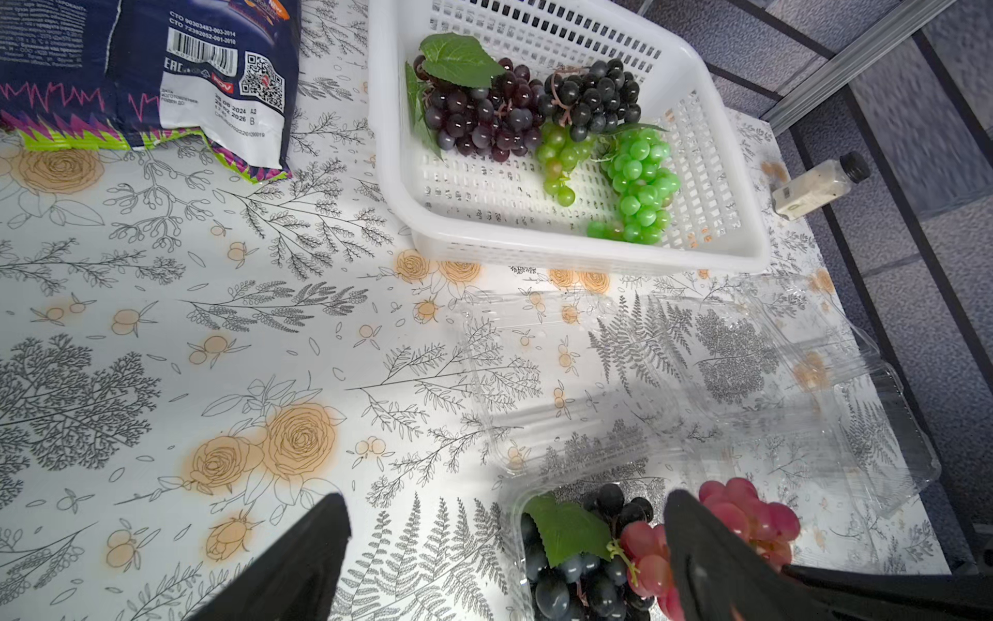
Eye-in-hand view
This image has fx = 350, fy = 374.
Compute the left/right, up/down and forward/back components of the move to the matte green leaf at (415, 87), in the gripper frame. You'd move 74 mm left, 112 mm up and 288 mm forward.
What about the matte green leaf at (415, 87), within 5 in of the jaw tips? No
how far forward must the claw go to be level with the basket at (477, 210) Around 272 mm forward.
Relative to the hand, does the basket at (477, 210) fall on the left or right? That's left.
